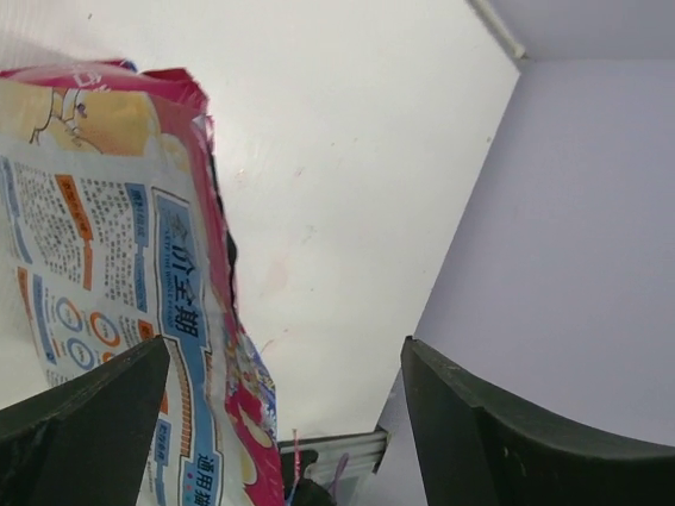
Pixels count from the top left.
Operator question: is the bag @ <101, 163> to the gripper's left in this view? yes
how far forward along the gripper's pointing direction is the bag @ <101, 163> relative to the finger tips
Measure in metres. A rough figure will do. approximately 0.11 metres
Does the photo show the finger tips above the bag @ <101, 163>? no
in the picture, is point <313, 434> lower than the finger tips yes
